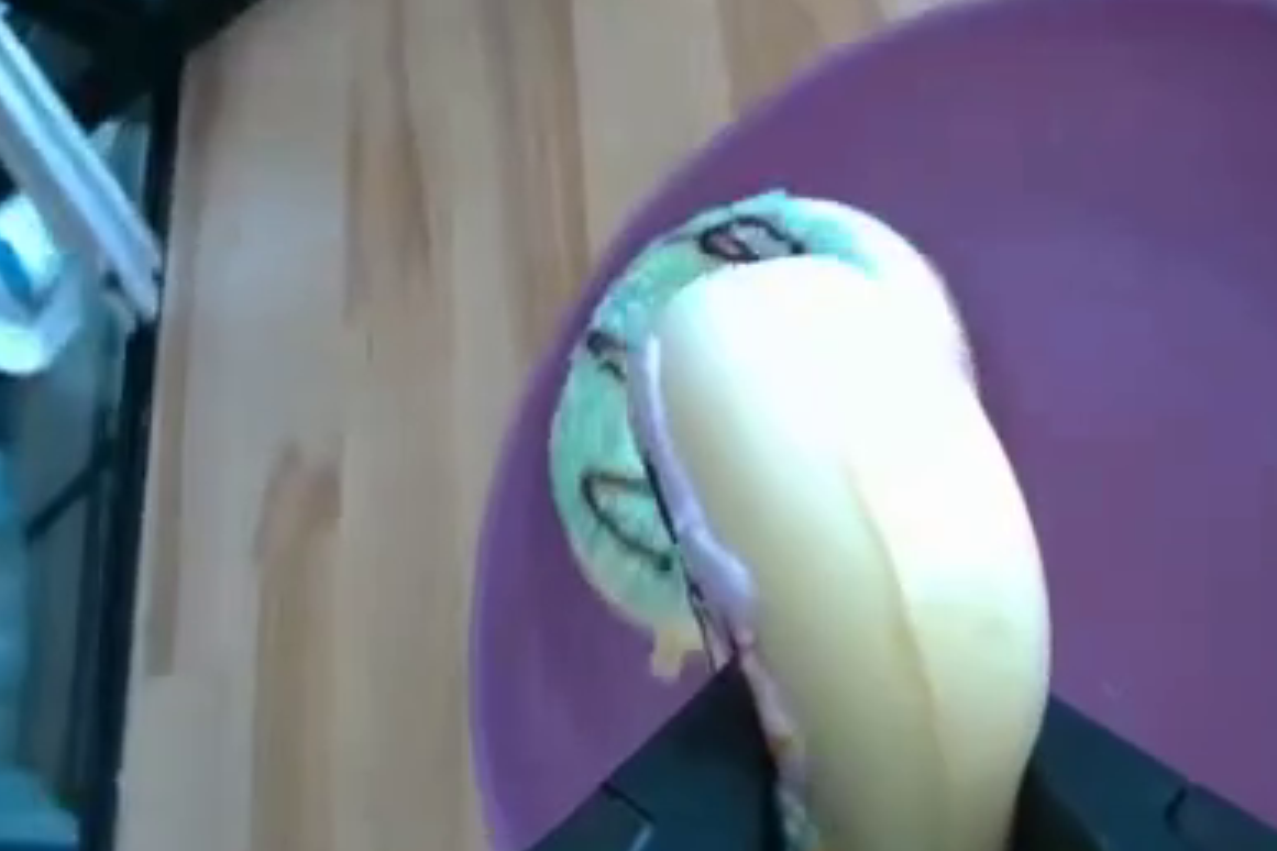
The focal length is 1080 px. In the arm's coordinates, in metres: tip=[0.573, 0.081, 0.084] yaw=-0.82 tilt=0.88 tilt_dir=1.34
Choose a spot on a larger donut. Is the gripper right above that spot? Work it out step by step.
Larger donut: at (836, 664)
Where the gripper would land: (1109, 782)
Gap right in the picture ~ 0.014 m (as if seen from straight overhead; perspective puts the point's pixel left of the landing spot)
Gap up in the picture ~ -0.002 m
Picture right, in the arm's axes = (cos(yaw), sin(yaw)) = (cos(-0.82), sin(-0.82)) = (0.682, -0.731)
Picture up, in the arm's axes = (-sin(yaw), cos(yaw)) = (0.731, 0.682)
Move = gap right * picture right + gap up * picture up = 0.014 * (0.682, -0.731) + (-0.002) * (0.731, 0.682) = (0.008, -0.012) m
New position = tip + move = (0.573, 0.081) + (0.008, -0.012) = (0.581, 0.069) m
Length of the move = sqrt(0.008**2 + (-0.012)**2) = 0.014 m
Lined up (within 0.02 m)? 0.014 < 0.02, so yes
